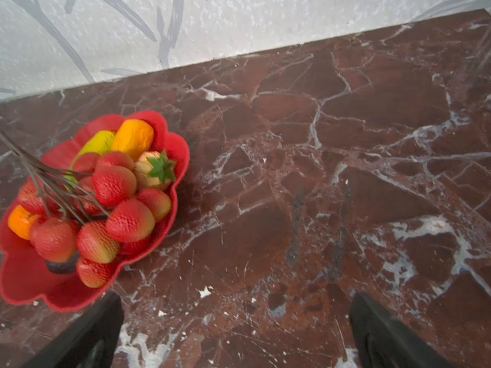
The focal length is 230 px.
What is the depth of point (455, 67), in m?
0.32
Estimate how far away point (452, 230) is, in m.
0.22
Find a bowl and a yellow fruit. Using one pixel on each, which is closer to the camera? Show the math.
Bowl: at (27, 282), depth ≈ 26.5 cm
Yellow fruit: at (135, 135), depth ≈ 32.0 cm
Comparison: 26.5 < 32.0
Closer: bowl
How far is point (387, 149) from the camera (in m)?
0.28
